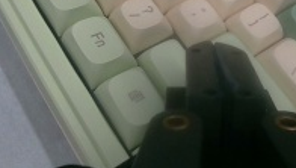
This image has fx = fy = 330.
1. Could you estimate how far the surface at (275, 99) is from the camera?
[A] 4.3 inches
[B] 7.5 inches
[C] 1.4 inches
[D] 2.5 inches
A
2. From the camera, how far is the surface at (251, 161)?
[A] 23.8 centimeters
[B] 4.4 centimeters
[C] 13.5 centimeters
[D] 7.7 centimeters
D
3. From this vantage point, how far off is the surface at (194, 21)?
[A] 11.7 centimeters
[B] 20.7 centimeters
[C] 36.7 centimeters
A
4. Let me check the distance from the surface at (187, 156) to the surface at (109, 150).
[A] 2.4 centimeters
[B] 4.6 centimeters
B
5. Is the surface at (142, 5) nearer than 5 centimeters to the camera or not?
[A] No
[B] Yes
A
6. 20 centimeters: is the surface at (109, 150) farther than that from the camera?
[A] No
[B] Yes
A
